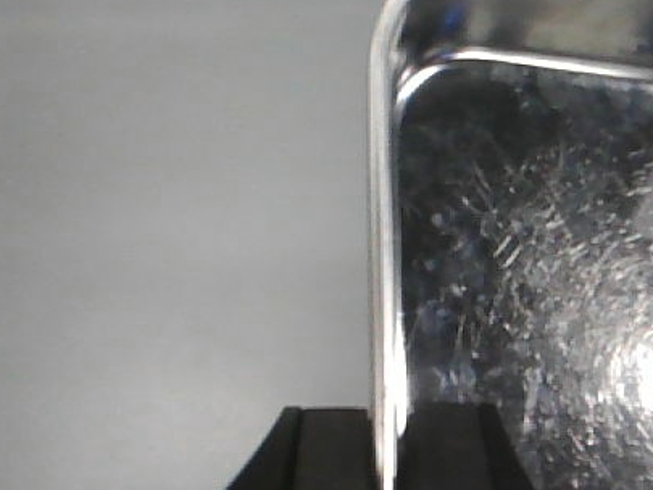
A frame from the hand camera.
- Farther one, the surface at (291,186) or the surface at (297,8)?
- The surface at (297,8).
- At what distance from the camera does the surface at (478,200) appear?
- 0.17 meters.
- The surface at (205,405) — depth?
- 1.32 meters.
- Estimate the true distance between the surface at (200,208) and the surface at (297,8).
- 1.03 meters.
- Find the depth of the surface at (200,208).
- 1.46 meters.
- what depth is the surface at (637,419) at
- 0.17 meters.
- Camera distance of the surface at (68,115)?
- 1.55 meters.
